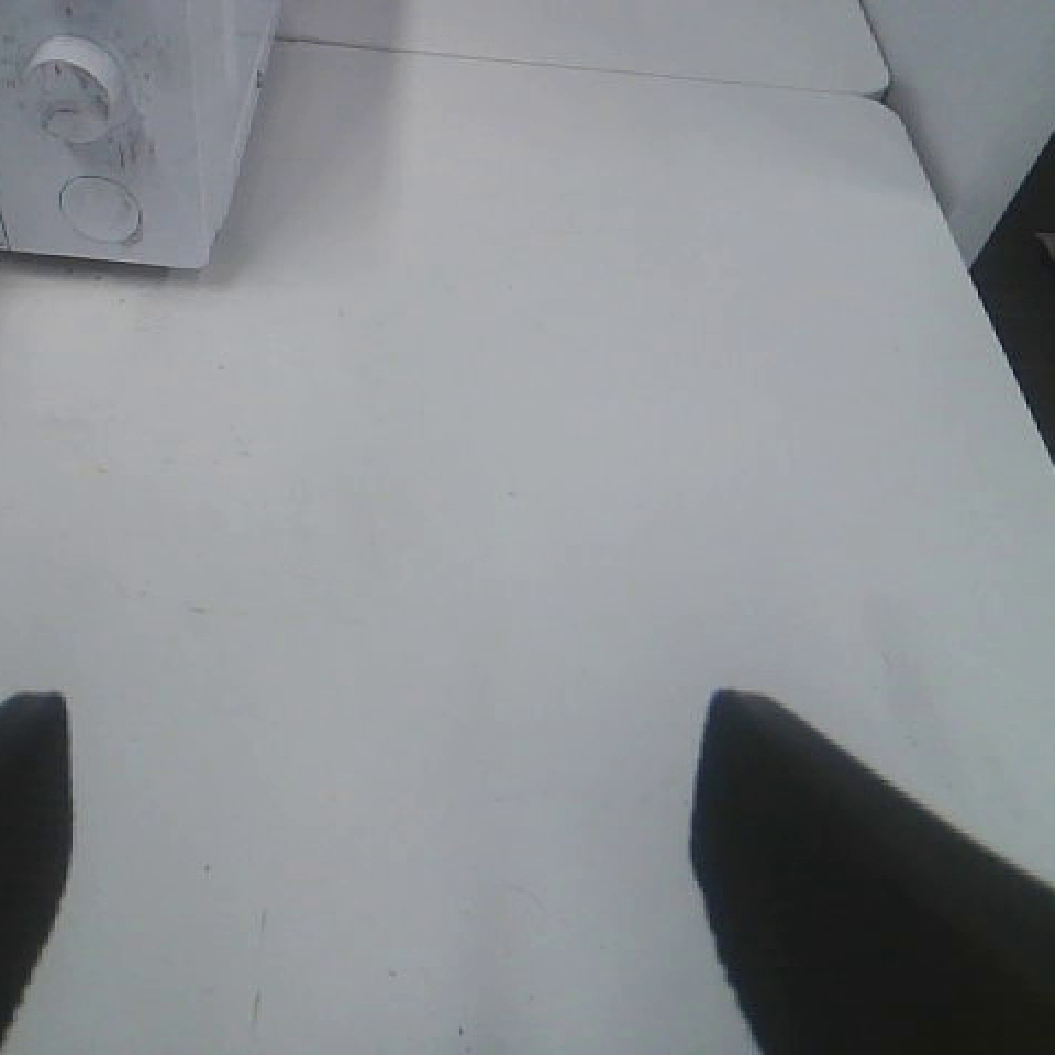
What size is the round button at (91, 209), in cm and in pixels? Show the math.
Physical size ≈ 3.5 cm
Edges: (62, 209), (139, 209)
Size in the image = 139 - 62 = 77 px
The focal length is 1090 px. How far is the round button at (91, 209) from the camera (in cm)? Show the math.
Depth = focal length * physical size / size in the image = 1090 * 3.5 / 77 = 49.5 cm
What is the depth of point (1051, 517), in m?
0.481
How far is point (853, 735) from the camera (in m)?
0.403
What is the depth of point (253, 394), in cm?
49.1
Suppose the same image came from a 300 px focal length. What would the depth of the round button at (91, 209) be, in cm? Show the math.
Depth = focal length * physical size / size in the image = 300 * 3.5 / 77 = 13.6 cm
